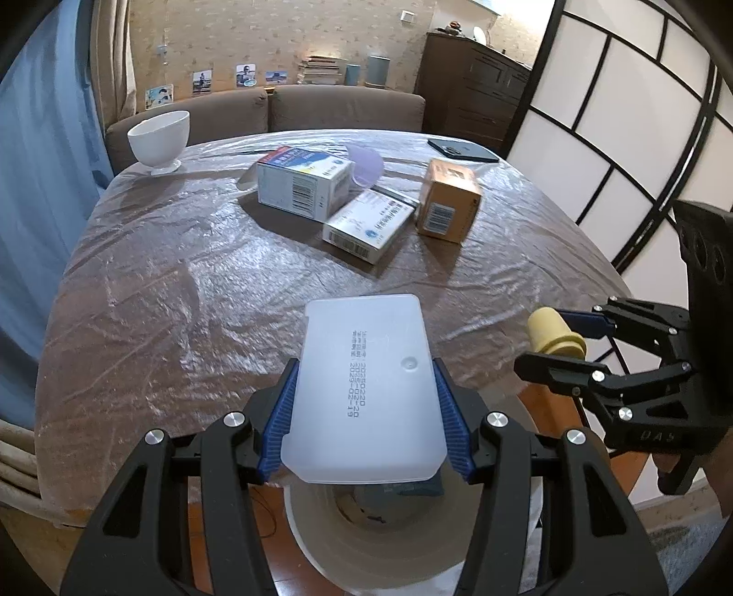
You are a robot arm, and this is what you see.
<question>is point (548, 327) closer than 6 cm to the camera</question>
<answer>no</answer>
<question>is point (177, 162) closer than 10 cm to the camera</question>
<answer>no</answer>
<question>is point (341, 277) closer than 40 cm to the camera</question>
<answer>yes</answer>
